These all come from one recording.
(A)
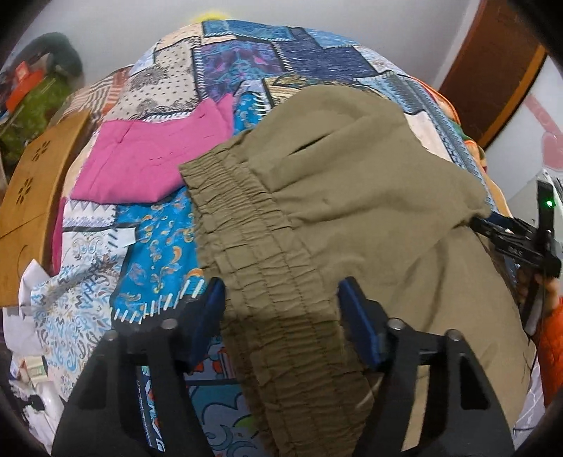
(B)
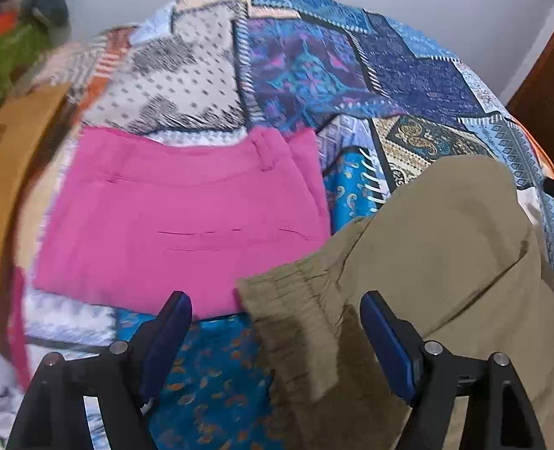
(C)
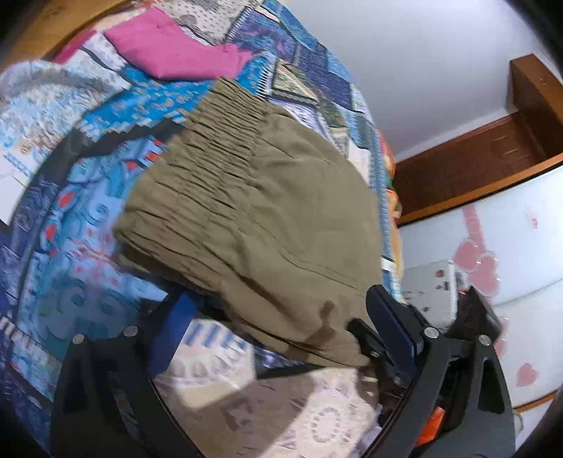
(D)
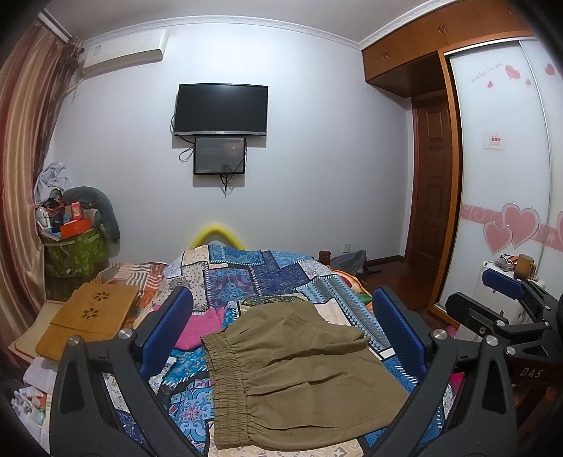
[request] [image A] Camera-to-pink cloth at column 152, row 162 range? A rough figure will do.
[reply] About 25 cm.
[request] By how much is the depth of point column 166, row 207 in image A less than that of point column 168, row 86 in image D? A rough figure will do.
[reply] 110 cm.
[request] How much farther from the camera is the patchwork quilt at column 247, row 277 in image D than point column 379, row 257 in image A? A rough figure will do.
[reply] 75 cm.
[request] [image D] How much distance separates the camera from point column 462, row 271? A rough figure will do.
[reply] About 107 cm.
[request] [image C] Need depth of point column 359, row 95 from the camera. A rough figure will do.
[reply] About 58 cm.
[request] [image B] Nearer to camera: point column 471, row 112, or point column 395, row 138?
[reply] Point column 395, row 138.
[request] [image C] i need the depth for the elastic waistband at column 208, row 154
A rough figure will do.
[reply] About 11 cm.
